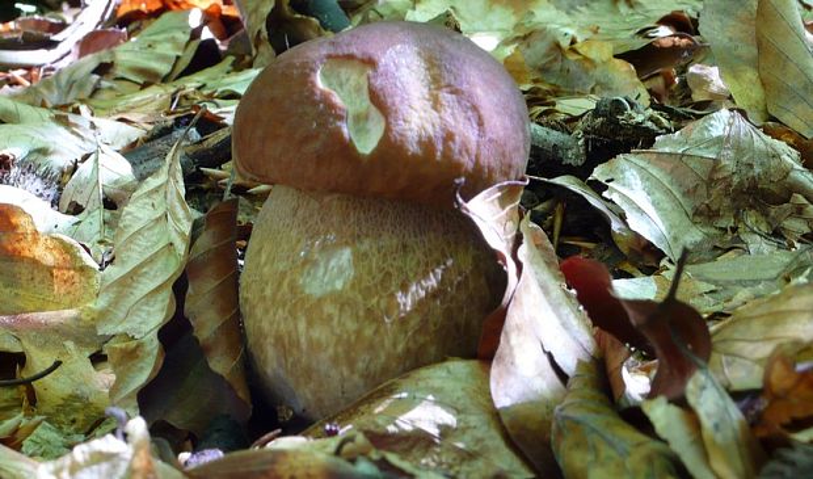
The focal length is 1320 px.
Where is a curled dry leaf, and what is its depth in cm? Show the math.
Position in the image: (144, 277)
Edges: (118, 403), (176, 143)
Size in pixels = sqrt((176 - 118)^2 + (403 - 143)^2) = 266 px
Actual size ≈ 7.2 cm
Depth = focal length * actual size / size in pixels = 1320 * 7.2 / 266 = 35.7 cm
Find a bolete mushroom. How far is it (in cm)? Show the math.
Position in the image: (370, 208)
Edges: (319, 416), (417, 26)
Size in pixels = sqrt((417 - 319)^2 + (416 - 26)^2) = 402 px
Actual size ≈ 9.9 cm
Depth = focal length * actual size / size in pixels = 1320 * 9.9 / 402 = 32.5 cm
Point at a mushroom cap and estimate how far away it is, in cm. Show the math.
Position in the image: (384, 117)
Edges: (235, 117), (526, 114)
Size in pixels = sqrt((526 - 235)^2 + (117 - 114)^2) = 291 px
Actual size ≈ 6.9 cm
Depth = focal length * actual size / size in pixels = 1320 * 6.9 / 291 = 31.3 cm
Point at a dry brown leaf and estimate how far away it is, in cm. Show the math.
Position in the image: (218, 295)
Edges: (213, 209), (247, 403)
Size in pixels = sqrt((247 - 213)^2 + (403 - 209)^2) = 197 px
Actual size ≈ 5.3 cm
Depth = focal length * actual size / size in pixels = 1320 * 5.3 / 197 = 35.5 cm
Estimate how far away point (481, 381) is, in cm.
30.6
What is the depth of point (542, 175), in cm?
41.8
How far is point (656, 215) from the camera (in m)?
0.38
